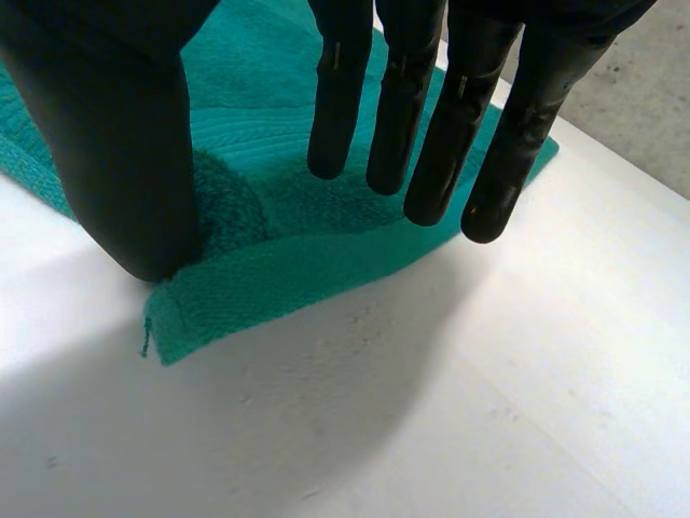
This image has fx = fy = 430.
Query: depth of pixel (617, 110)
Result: approximately 53.2 centimeters
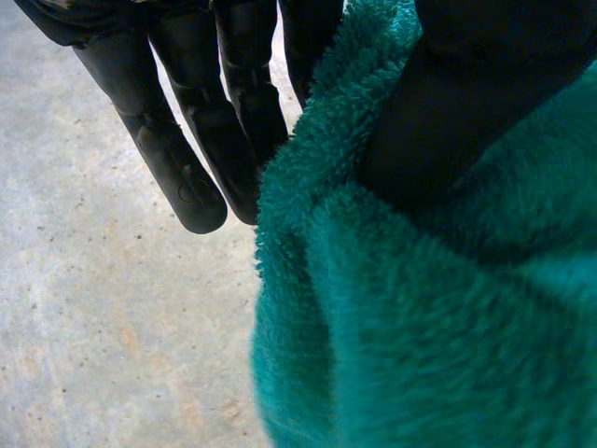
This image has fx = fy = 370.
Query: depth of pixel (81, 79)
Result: approximately 81.3 centimeters
